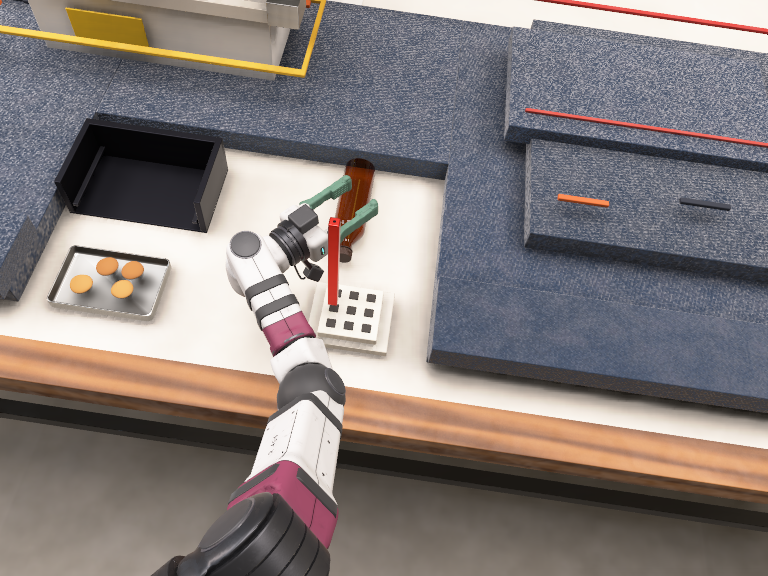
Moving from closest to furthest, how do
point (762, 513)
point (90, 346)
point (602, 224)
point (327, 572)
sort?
point (327, 572), point (90, 346), point (602, 224), point (762, 513)

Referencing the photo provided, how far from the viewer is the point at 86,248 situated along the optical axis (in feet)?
3.94

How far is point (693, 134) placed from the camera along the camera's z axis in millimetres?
1301

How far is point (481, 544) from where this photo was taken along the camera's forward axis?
5.762 ft

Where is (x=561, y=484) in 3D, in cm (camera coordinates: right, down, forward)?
(42.8, 47.4, 163.1)

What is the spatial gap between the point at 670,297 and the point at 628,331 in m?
0.15

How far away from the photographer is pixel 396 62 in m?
1.47

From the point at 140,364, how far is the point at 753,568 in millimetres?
1639

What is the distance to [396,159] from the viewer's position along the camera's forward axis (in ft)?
4.37

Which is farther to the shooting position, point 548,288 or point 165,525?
point 165,525

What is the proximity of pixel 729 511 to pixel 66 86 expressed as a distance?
1765mm

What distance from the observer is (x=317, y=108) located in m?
1.38

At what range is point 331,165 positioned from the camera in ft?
4.50

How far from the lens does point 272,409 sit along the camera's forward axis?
1.09m

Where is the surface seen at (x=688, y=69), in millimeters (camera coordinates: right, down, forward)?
(636, -456, 1413)

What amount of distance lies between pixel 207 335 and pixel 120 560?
34.03 inches

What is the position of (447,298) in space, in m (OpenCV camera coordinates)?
(0.104, 0.017, 1.113)

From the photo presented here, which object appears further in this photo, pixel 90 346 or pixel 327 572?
pixel 90 346

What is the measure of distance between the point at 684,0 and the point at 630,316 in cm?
108.7

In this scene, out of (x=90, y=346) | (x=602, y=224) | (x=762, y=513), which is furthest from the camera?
(x=762, y=513)

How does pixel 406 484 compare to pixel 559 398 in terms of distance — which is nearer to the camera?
pixel 559 398

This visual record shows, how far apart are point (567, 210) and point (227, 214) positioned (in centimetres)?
63.2

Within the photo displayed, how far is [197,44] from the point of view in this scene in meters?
1.36
